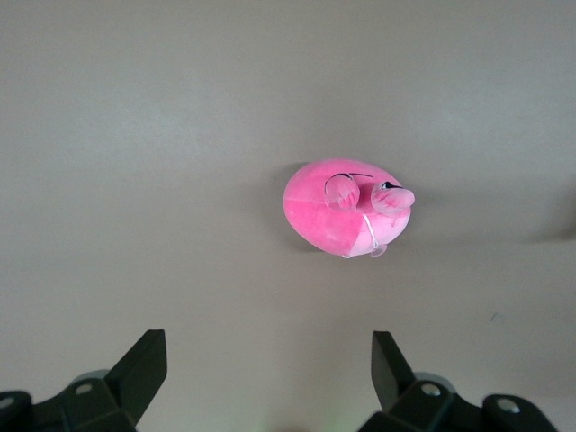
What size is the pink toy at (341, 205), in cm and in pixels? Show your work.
Actual span ≈ 18.4 cm
Opposite edges: (285, 189), (406, 225)
Apparent span = √((406 - 285)² + (225 - 189)²) = 126 px
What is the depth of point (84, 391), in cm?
10.9
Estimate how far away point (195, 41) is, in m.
0.561
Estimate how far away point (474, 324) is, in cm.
65.9
